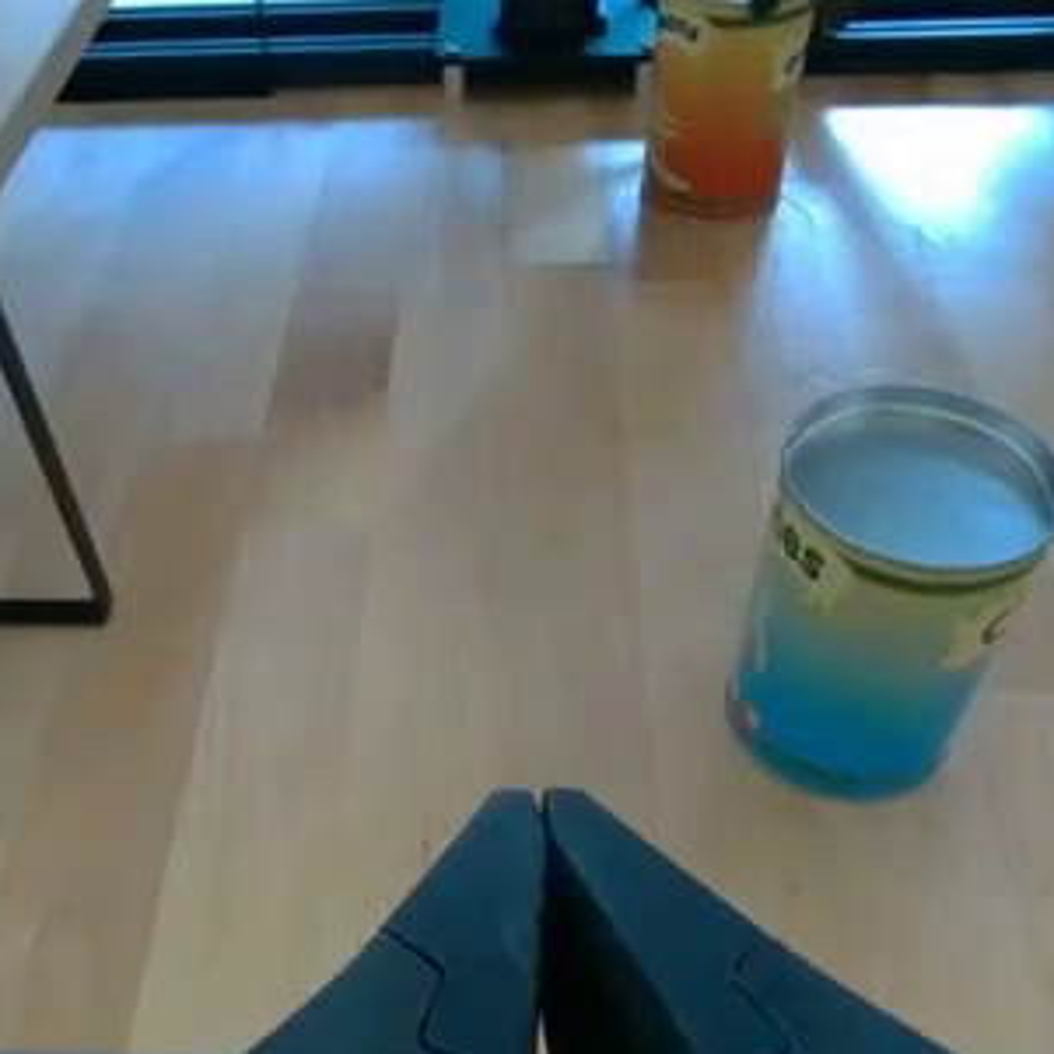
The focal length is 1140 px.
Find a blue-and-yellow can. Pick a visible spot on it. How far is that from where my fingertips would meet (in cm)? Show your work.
Where the fingertips would meet: pixel (531, 840), depth ≈ 11.0 cm
Blue-and-yellow can: pixel (891, 593), depth ≈ 26.6 cm
Forward = object depth - fingertip depth = 26.6 - 11.0 = 15.6 cm
Right of the fingertips ≈ 9.9 cm
Down from the fingertips ≈ -3.0 cm
Total distance = sqrt(forward^2 + right^2 + down^2) = sqrt(15.6^2 + 9.9^2 + (-3.0)^2) = 18.7 cm
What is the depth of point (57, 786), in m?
0.34
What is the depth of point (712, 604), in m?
0.38
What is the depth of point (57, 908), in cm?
31.8
